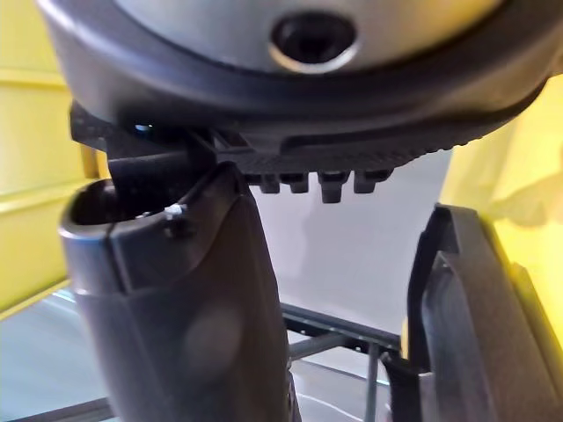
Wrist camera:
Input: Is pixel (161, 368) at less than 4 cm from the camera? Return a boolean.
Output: false
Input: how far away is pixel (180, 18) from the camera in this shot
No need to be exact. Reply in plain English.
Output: It's roughly 4 cm from the lens.
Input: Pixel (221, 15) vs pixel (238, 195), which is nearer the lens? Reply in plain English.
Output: Pretty sure it's pixel (221, 15).
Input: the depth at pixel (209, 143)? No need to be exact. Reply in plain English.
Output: Roughly 7 cm from the viewpoint.
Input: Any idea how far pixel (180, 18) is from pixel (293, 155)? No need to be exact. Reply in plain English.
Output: I get 4 cm.
